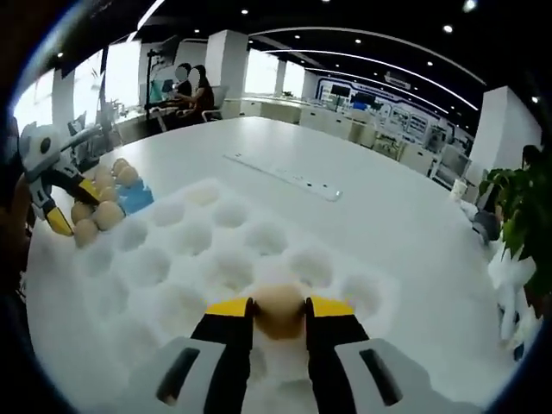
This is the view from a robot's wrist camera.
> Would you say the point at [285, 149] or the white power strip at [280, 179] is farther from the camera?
point at [285, 149]
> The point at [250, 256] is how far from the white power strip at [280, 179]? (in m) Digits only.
0.217
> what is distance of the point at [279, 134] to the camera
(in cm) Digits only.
66.0
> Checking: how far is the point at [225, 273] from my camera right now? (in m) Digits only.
0.138
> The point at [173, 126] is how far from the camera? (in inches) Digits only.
66.2
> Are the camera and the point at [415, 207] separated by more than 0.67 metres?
nope
